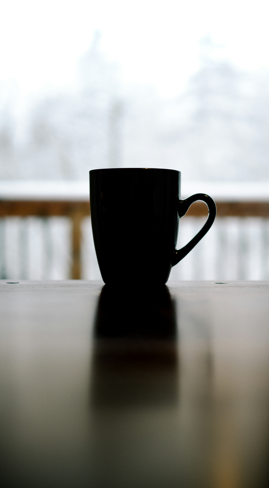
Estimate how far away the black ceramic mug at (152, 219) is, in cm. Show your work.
Edge pixels: (90, 214), (216, 214)
True size ≈ 12.8 cm
Size in the image = 216 - 90 = 126 px
Focal length ≈ 400 px
Distance = focal length * true size / size in the image = 400 * 12.8 / 126 = 40.6 cm
